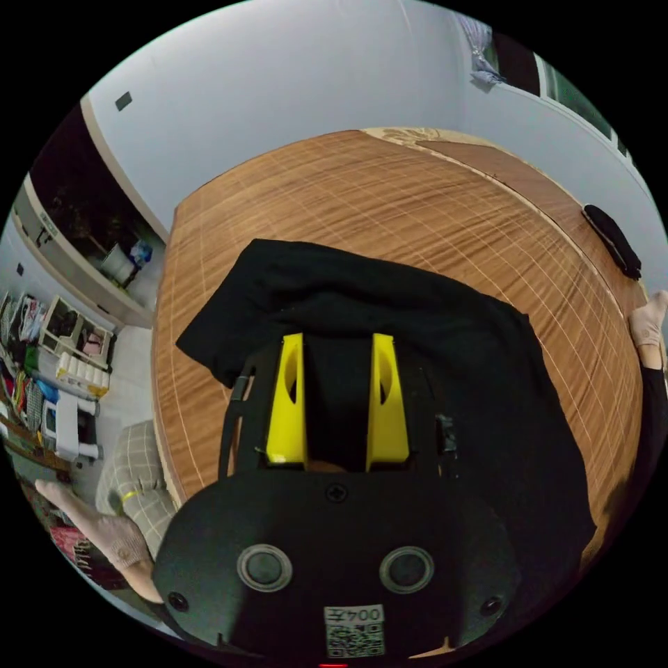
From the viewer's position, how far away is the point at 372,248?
0.253 m

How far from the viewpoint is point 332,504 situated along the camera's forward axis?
1.73 inches

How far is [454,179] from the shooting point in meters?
0.359

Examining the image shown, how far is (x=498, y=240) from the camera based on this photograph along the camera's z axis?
0.250 m
